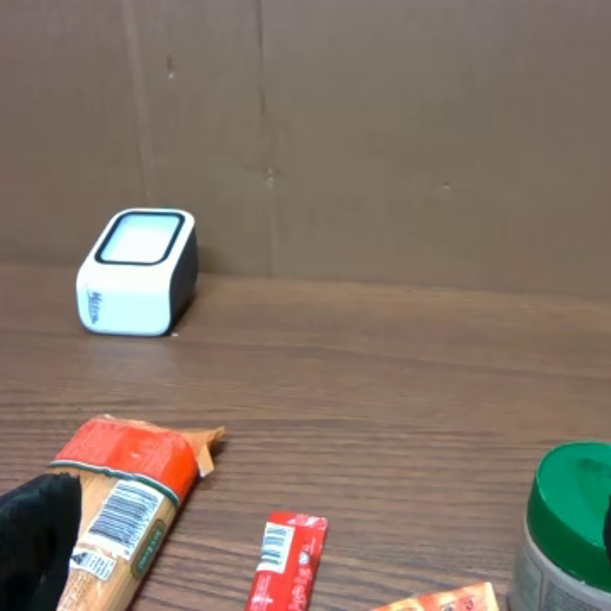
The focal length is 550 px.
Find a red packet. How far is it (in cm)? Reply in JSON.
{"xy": [294, 533], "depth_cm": 30.3}
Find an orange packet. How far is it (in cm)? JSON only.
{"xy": [136, 460], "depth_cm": 32.0}
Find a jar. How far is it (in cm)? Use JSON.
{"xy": [562, 579], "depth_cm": 22.3}
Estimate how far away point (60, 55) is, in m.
0.580
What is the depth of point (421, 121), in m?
0.549
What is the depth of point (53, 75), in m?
0.591
